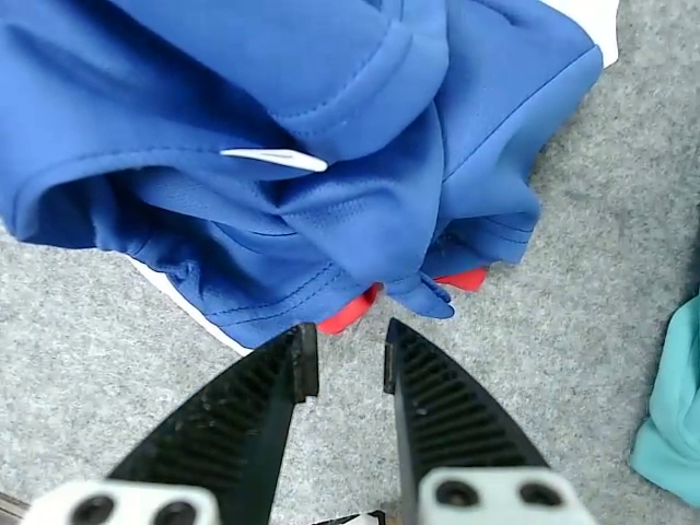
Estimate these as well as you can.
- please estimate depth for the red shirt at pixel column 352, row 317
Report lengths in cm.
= 23.3
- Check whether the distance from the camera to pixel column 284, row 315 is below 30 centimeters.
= yes
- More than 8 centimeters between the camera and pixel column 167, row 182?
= yes
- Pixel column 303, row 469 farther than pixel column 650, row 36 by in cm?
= 5.6
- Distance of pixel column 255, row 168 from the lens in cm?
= 14.1
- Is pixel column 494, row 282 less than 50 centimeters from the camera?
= yes
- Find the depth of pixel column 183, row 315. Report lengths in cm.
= 26.4
